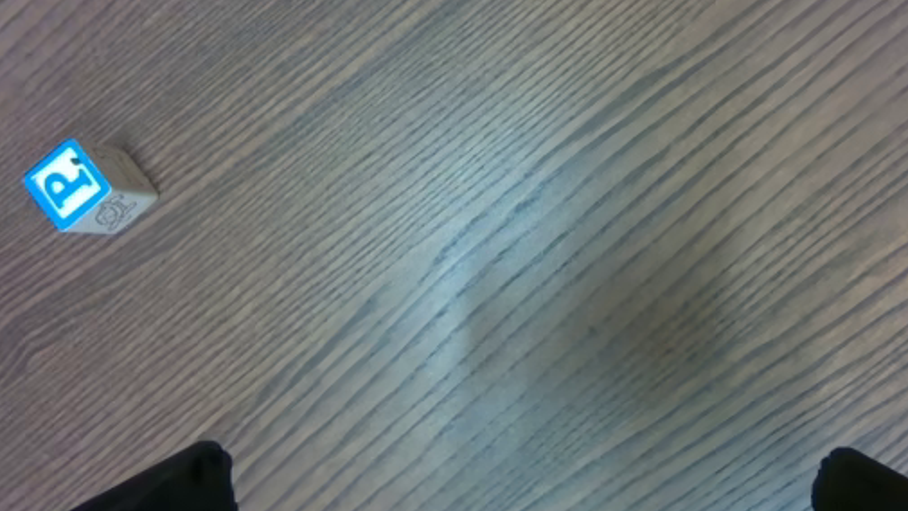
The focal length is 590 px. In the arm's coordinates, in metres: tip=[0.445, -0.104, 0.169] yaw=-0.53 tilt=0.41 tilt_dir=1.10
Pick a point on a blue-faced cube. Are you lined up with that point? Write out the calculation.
Blue-faced cube: at (94, 191)
Where the gripper would land: (549, 331)
Gap right in the picture ≈ -0.196 m
Gap up in the picture ≈ 0.061 m
Picture right, in the arm's axes = (cos(yaw), sin(yaw)) = (cos(-0.53), sin(-0.53)) = (0.863, -0.506)
Picture up, in the arm's axes = (-sin(yaw), cos(yaw)) = (0.506, 0.863)
Move = gap right * picture right + gap up * picture up = -0.196 * (0.863, -0.506) + 0.061 * (0.506, 0.863) = (-0.138, 0.152) m
Goal = tip + move = (0.445, -0.104) + (-0.138, 0.152) = (0.307, 0.048) m
Distance to move = sqrt((-0.138)^2 + 0.152^2) = 0.205 m
Lined up (within 0.02 m)? 0.205 >= 0.02, so no
